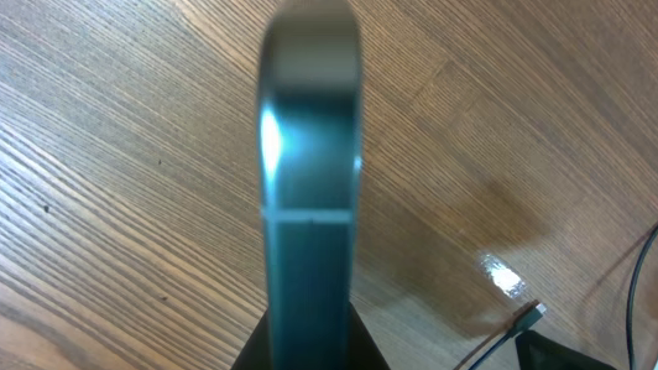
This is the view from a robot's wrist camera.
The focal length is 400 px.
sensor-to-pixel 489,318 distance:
359 millimeters.
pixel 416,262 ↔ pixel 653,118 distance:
229 millimeters.
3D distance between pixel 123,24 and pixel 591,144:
362 millimeters.
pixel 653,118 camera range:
337 millimeters.
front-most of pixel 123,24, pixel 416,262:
Pixel 123,24.
